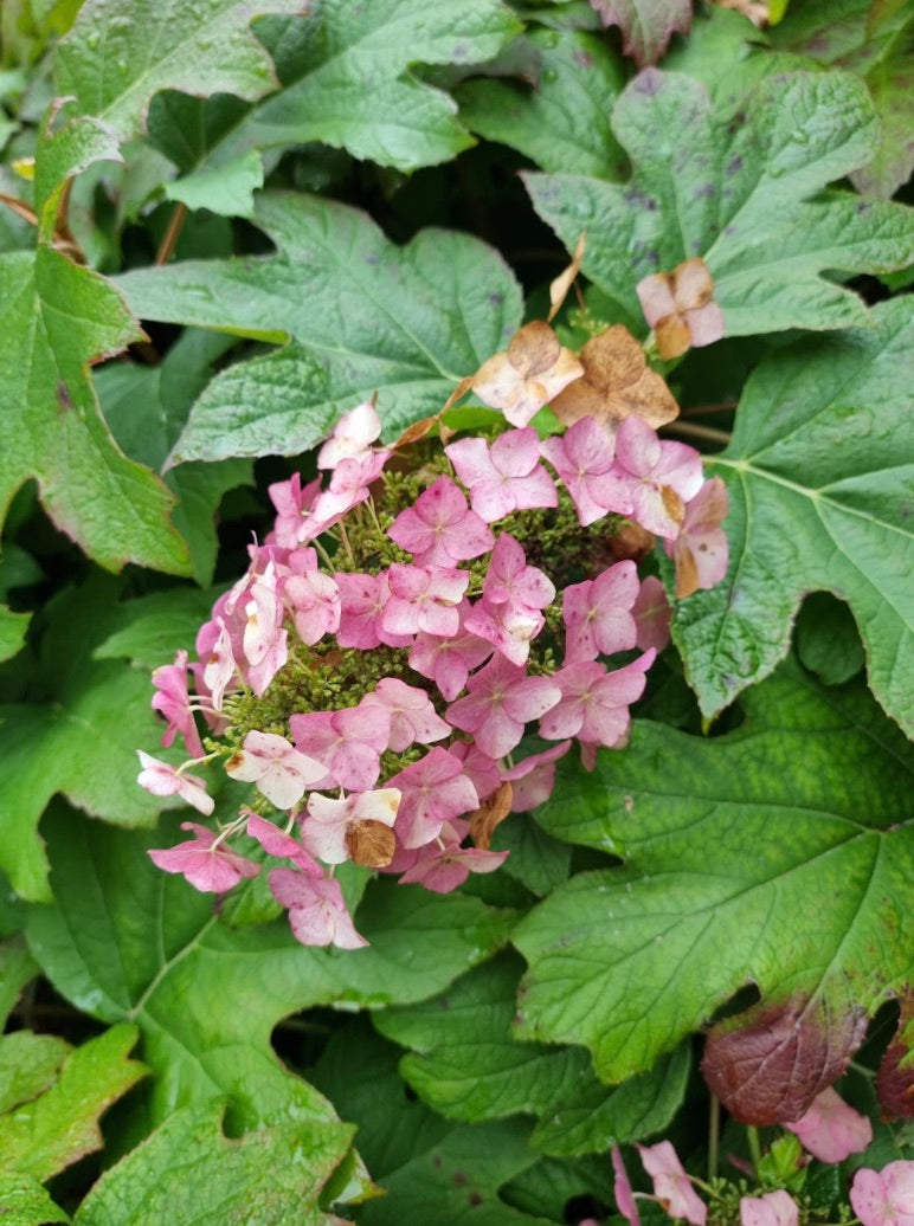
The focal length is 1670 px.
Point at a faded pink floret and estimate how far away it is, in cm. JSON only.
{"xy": [655, 475], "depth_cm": 48.2}
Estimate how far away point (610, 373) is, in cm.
49.6
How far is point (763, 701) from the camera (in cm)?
54.8
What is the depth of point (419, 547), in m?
0.460
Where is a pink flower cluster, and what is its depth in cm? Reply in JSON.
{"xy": [424, 653], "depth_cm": 45.3}
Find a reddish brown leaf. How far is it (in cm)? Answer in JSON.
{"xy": [779, 1058], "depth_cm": 51.0}
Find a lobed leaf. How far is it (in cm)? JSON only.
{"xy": [227, 968], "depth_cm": 56.8}
